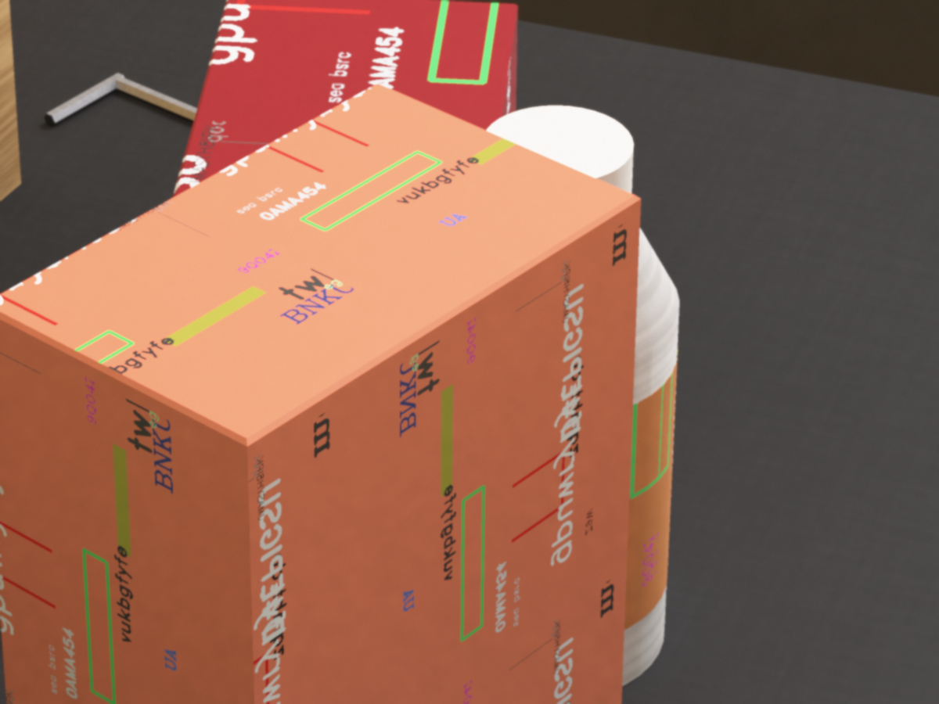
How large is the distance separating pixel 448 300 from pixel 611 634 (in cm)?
10.6

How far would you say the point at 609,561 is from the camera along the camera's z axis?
72.4 cm

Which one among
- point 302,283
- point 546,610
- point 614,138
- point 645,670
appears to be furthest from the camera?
point 645,670

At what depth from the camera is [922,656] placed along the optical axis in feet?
2.713

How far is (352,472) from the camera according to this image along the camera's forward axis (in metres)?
0.647

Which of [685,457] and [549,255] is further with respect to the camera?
[685,457]

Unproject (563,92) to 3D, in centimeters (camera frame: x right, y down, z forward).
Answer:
(2.5, -6.9, 102.9)

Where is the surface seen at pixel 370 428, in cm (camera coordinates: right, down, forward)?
(-1.7, 1.3, 64.6)

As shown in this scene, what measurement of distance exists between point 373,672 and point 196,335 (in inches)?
2.82

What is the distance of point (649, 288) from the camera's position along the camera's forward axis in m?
0.776

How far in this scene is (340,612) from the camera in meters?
0.660

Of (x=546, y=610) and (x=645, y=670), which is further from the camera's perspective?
(x=645, y=670)

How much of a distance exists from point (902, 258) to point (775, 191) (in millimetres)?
43

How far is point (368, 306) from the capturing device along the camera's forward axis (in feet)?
2.146

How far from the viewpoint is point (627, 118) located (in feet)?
3.338

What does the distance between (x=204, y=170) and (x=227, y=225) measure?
0.594 ft

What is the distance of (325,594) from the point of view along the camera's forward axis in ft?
2.146

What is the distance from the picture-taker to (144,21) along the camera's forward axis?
1059 mm

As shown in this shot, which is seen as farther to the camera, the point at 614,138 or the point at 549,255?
the point at 614,138

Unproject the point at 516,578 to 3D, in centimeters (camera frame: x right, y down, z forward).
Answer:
(0.9, 4.1, 70.1)

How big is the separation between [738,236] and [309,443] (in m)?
0.350

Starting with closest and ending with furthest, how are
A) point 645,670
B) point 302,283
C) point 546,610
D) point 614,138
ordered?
1. point 302,283
2. point 546,610
3. point 614,138
4. point 645,670
